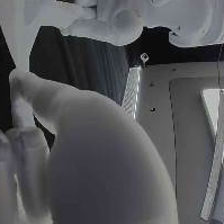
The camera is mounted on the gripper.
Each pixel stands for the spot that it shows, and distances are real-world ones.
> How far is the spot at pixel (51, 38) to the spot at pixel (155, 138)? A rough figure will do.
1.7 meters
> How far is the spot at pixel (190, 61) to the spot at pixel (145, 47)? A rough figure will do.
0.9 meters
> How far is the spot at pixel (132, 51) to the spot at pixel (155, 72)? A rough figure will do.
0.6 meters
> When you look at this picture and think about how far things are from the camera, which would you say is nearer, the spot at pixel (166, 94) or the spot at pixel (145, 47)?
the spot at pixel (166, 94)
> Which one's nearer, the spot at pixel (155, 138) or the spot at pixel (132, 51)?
the spot at pixel (155, 138)
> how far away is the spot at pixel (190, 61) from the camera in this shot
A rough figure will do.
2.8 meters
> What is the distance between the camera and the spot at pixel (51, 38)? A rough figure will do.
0.7 meters
